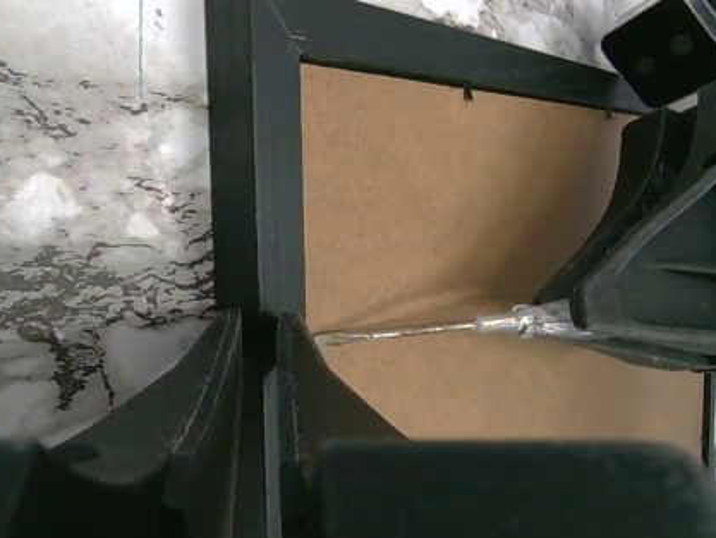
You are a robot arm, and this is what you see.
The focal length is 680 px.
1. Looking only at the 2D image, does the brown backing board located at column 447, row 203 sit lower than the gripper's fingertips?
no
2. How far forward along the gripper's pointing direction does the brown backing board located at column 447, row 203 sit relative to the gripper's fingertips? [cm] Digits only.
6
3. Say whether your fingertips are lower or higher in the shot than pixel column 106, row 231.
lower
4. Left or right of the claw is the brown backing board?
right
